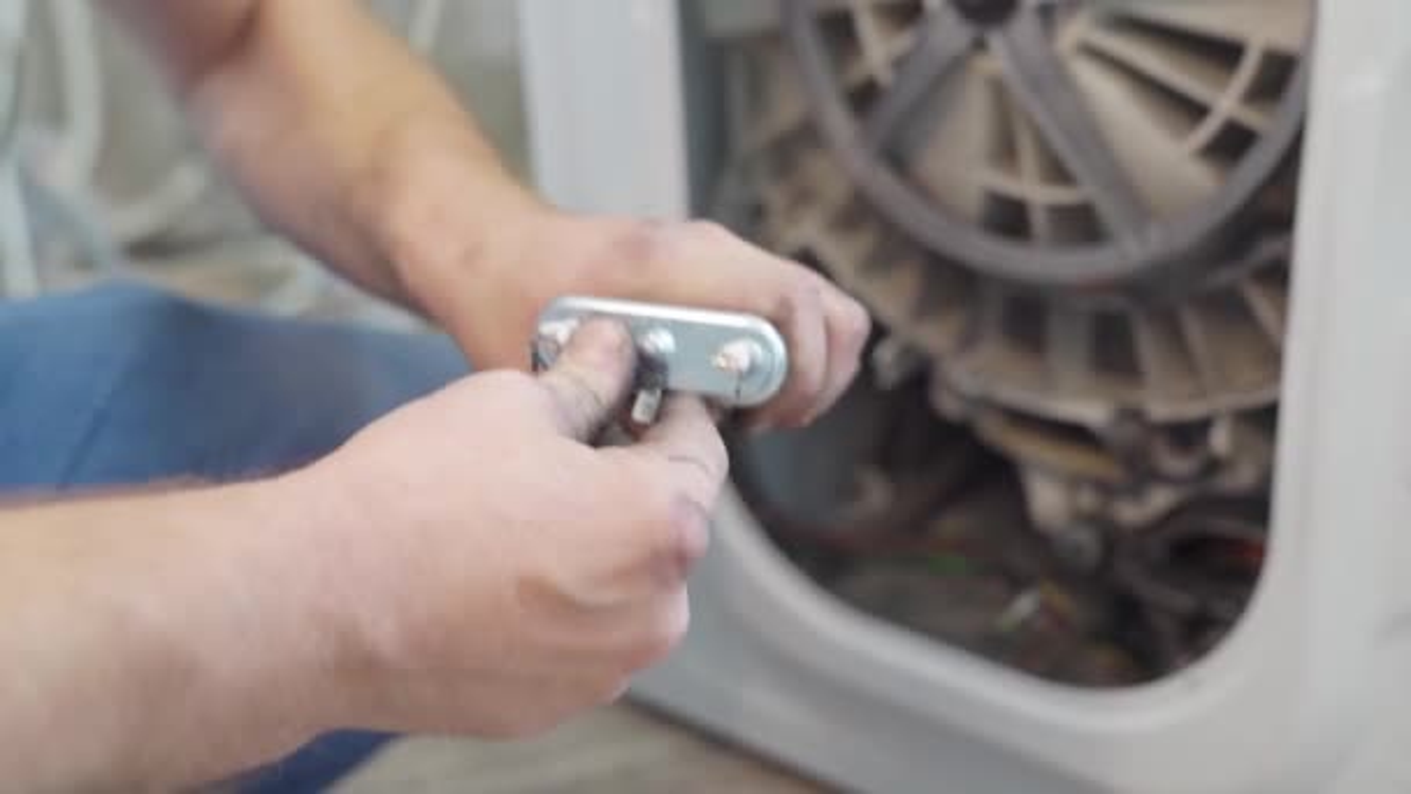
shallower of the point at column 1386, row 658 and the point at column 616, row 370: The point at column 616, row 370
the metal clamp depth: 0.68 metres
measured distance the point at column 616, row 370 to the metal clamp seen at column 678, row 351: 0.03 metres
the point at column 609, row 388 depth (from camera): 0.66 metres
